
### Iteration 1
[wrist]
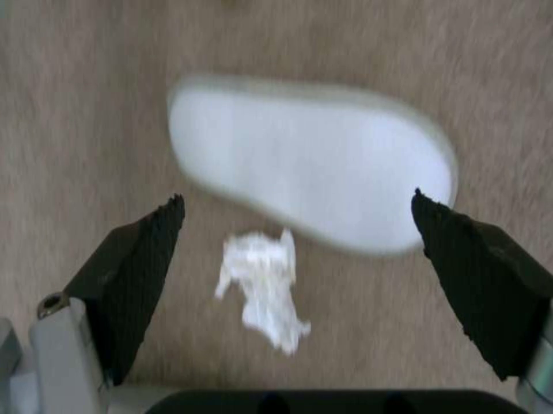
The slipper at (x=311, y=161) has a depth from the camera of 10.3 inches.
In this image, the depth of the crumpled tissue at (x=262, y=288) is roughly 11.2 inches.
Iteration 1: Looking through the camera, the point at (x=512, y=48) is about 9.1 inches away.

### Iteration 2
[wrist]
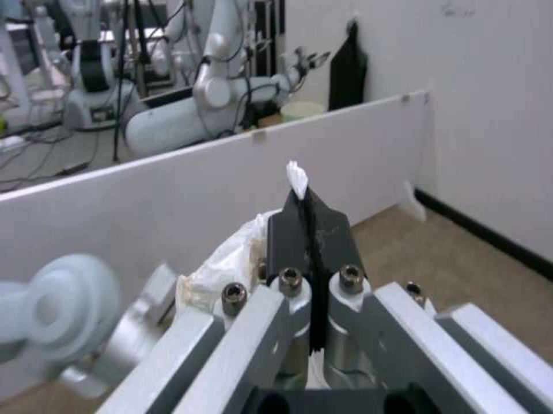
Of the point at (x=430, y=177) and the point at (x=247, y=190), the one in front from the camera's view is the point at (x=247, y=190).

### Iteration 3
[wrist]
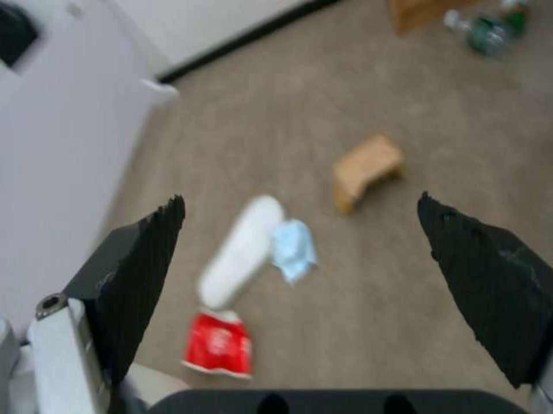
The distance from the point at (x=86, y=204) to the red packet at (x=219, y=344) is 27.6 inches.
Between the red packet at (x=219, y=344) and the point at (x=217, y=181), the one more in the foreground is the red packet at (x=219, y=344).
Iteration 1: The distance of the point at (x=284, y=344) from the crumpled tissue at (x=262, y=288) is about 2.0 inches.
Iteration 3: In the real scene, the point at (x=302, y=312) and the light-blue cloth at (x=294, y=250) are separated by 4.2 inches, point to point.
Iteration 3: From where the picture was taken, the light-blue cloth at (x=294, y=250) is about 25.7 inches away.
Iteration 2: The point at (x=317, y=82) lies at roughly 76.7 inches from the camera.
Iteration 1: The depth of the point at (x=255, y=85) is 10.9 inches.
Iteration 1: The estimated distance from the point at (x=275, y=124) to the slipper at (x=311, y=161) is 1.7 inches.
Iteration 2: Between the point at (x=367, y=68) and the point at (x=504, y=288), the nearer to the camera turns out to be the point at (x=504, y=288).
